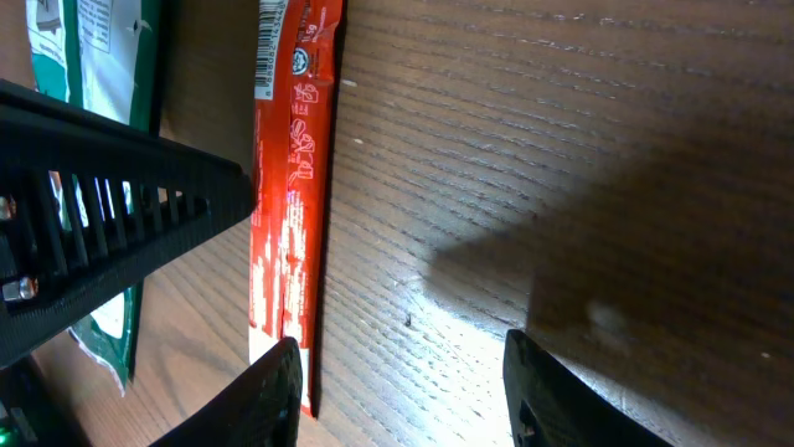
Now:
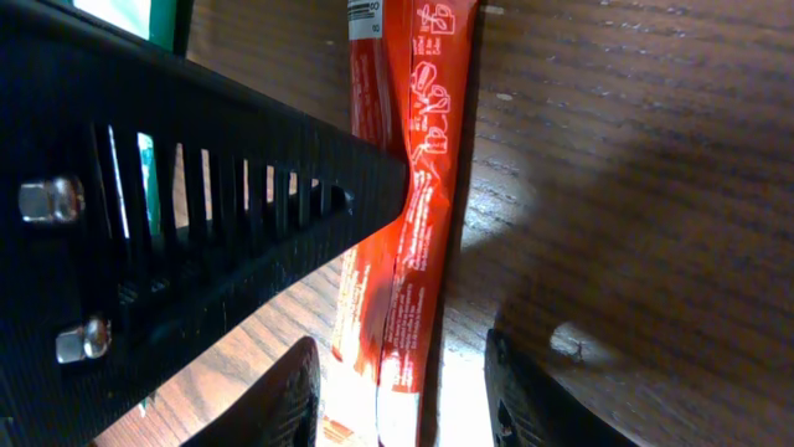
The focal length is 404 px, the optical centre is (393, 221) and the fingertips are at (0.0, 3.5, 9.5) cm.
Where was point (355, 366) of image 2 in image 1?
[264, 329]
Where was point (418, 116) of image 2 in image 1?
[294, 153]
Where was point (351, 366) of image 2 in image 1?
[261, 330]
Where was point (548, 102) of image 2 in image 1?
[382, 145]
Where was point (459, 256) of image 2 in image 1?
[332, 249]
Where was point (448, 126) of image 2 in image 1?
[314, 160]
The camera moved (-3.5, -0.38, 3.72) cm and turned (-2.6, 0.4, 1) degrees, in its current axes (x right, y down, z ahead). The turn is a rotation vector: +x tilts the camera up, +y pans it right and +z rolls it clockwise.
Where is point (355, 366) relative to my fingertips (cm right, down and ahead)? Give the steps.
Match in image 1: (264, 329)
Lens distortion: small
With the camera's turn undone = (264, 329) rotated by (2.6, -0.4, -1) degrees = (264, 312)
Parallax in x = 264 − 355 = -91 px
Pixels from centre = 264 − 393 = -129 px
Depth = (focal length × move right − pixels from centre × move ahead) ÷ parallax = (404 × (-3.5) − (-129) × 3.72) ÷ (-91) = (-1414 − (-479.88)) ÷ (-91) = -934.12 ÷ (-91) = 10.3 cm
Right of the camera = (x − centre x) × depth ÷ focal length = (355 − 393) × 10.3 ÷ 404 = -1.0 cm
Down from the camera = (y − centre y) × depth ÷ focal length = (366 − 221) × 10.3 ÷ 404 = 3.7 cm
From the fingertips = (right, down, depth) − fingertips = (-1.0, 3.7, 10.3) − (0.0, 3.5, 9.5) = (-1.0, 0.2, 0.8) cm
Is that point where the fingertips would close? maybe
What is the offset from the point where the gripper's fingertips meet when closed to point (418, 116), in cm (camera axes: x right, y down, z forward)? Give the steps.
Match in image 1: (294, 153)
Lens distortion: small
With the camera's turn undone = (294, 153) rotated by (2.6, -0.4, -1) degrees = (289, 136)
Parallax in x = 289 − 418 = -129 px
Pixels from centre = 289 − 393 = -104 px
Depth = (focal length × move right − pixels from centre × move ahead) ÷ parallax = (404 × (-3.5) − (-104) × 3.72) ÷ (-129) = (-1414 − (-386.88)) ÷ (-129) = -1027.12 ÷ (-129) = 8.0 cm
Right of the camera = (x − centre x) × depth ÷ focal length = (418 − 393) × 8.0 ÷ 404 = 0.5 cm
Down from the camera = (y − centre y) × depth ÷ focal length = (116 − 221) × 8.0 ÷ 404 = -2.1 cm
From the fingertips = (right, down, depth) − fingertips = (0.5, -2.1, 8.0) − (0.0, 3.5, 9.5) = (0.5, -5.6, -1.5) cm
Is that point where the fingertips would close? no
